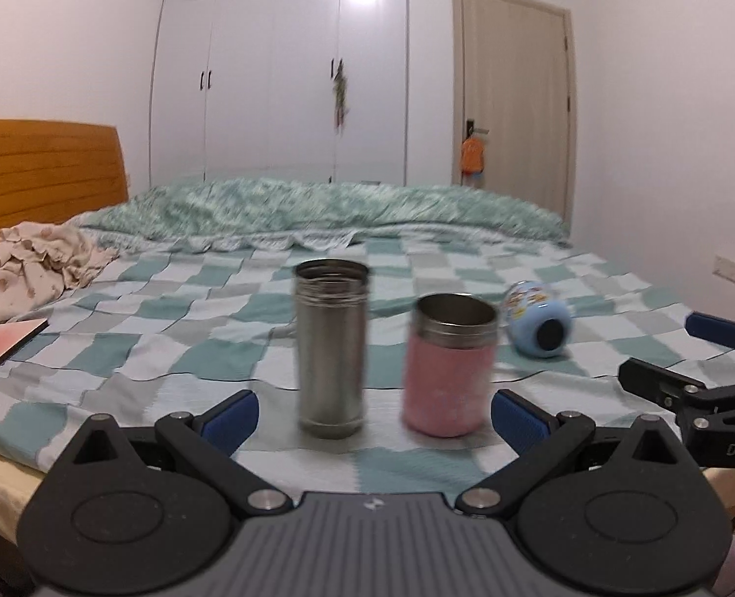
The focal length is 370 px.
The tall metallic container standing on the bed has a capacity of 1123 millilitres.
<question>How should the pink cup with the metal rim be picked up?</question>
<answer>Grip its sides gently and keep it level.</answer>
<question>Please tell me the depth of the rumpled green quilt at 328,208 as seen from the camera. (in m)</question>
<answer>1.141</answer>
<question>Which of the two, the bed at 181,338 or the tall steel cup at 332,348, is further from the camera?</question>
<answer>bed</answer>
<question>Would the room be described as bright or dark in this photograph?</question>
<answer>Bright</answer>
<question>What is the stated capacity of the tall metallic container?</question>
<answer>The stated capacity of the container is 1123 millilitres.</answer>
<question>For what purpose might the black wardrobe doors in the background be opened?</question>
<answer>The wardrobe doors are white, not black.</answer>
<question>distance from the bed at 181,338 to point 464,268, in m?</question>
<answer>0.639</answer>
